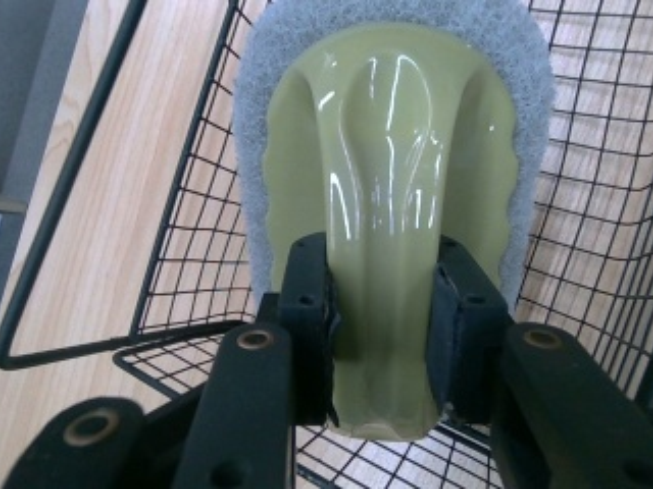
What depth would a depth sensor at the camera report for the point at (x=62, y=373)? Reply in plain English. The depth at the point at (x=62, y=373) is 10.9 in.
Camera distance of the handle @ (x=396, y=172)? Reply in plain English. The handle @ (x=396, y=172) lies at roughly 3.4 in from the camera.
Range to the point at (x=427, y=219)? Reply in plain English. The point at (x=427, y=219) is at a depth of 3.4 in.
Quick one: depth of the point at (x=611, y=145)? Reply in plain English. From where the picture was taken, the point at (x=611, y=145) is about 6.7 in away.
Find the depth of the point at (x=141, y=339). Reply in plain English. Measured from the camera, the point at (x=141, y=339) is 6.1 in away.
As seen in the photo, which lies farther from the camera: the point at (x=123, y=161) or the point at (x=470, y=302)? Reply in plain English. Measured from the camera, the farther of the point at (x=123, y=161) and the point at (x=470, y=302) is the point at (x=123, y=161).
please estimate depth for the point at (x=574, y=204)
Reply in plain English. From where the picture was taken, the point at (x=574, y=204) is about 6.8 in away.
